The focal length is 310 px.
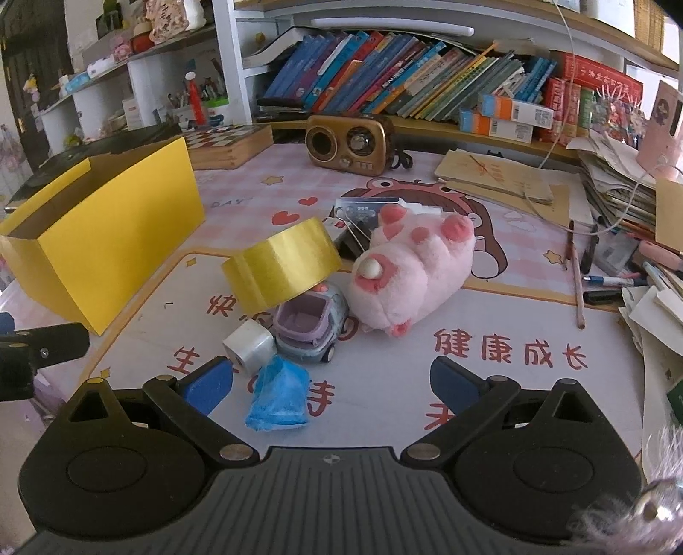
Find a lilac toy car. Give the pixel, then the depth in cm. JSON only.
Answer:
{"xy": [309, 330], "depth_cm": 21.5}

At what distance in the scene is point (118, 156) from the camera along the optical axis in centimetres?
35.9

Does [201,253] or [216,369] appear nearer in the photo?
[216,369]

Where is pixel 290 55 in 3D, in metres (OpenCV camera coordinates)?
(-0.083, -0.505, 0.571)

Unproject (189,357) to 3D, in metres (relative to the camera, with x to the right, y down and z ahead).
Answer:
(-0.110, 0.058, 0.232)

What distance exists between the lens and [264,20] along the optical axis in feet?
1.907

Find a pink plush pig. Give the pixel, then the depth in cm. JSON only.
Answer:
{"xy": [414, 268], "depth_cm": 20.1}

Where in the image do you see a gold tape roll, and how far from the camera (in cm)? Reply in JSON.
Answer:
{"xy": [281, 267], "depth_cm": 20.4}

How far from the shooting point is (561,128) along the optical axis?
0.432 metres

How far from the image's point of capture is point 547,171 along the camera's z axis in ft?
1.402

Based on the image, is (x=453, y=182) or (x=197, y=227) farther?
(x=453, y=182)

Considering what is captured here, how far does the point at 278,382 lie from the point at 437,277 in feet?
0.404

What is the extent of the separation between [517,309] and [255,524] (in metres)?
0.268

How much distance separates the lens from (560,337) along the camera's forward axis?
212 mm

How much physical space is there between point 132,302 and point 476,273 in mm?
342

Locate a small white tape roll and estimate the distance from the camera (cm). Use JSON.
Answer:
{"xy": [250, 348], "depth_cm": 20.6}

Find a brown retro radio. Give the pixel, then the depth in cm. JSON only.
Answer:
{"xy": [350, 142], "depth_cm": 41.8}

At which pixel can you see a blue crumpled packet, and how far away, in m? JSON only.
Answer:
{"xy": [280, 395], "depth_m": 0.175}

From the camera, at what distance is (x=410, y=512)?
0.040 m

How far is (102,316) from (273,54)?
0.582m

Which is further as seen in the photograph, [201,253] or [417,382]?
[201,253]

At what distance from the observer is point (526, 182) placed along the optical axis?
39.9cm

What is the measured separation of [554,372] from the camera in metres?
0.190
